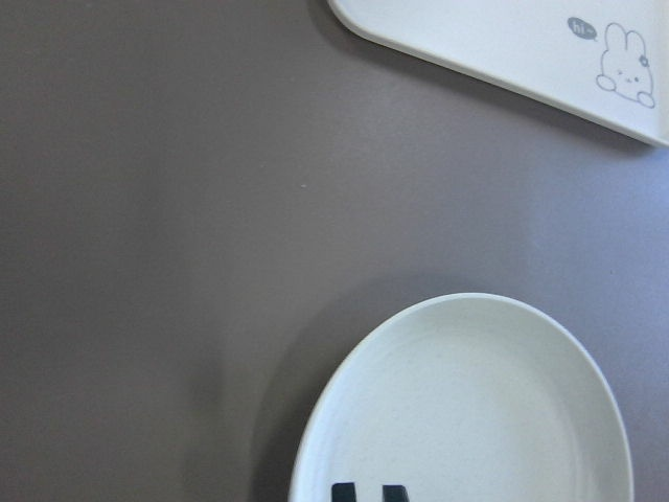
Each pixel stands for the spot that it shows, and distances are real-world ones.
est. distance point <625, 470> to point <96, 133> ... 33.7 cm
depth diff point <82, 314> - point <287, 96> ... -5.4 cm
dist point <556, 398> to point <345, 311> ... 13.8 cm
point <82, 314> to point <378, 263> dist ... 15.1 cm
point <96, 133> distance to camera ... 23.6 cm
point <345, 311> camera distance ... 26.3 cm
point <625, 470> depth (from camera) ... 27.6 cm
